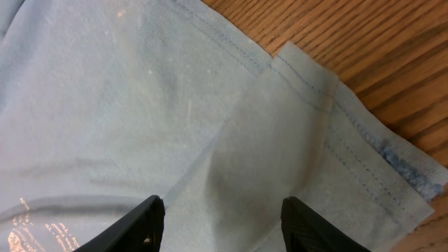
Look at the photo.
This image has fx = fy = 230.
Prompt: what is distance of the cloth at pixel (152, 108) to the camera
1) 34 cm
2) 8 cm
3) 4 cm
4) 16 cm
Response: 4

Prompt: what sideways move puts the gripper in line with the cloth at pixel (152, 108)?
1) right: 5 cm
2) left: 5 cm
Response: 2

